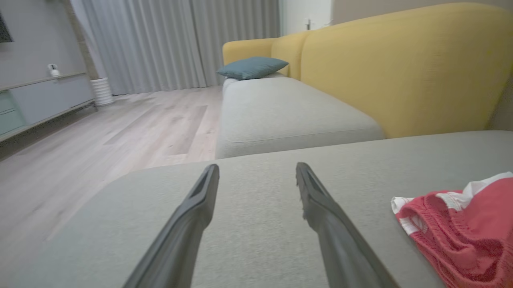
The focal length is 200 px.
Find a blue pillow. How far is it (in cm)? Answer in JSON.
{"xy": [253, 65], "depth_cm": 162.1}
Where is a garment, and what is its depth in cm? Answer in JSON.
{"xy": [465, 228], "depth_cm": 18.2}
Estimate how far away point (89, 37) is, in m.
2.925
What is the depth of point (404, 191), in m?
0.279
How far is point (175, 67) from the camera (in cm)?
337.8
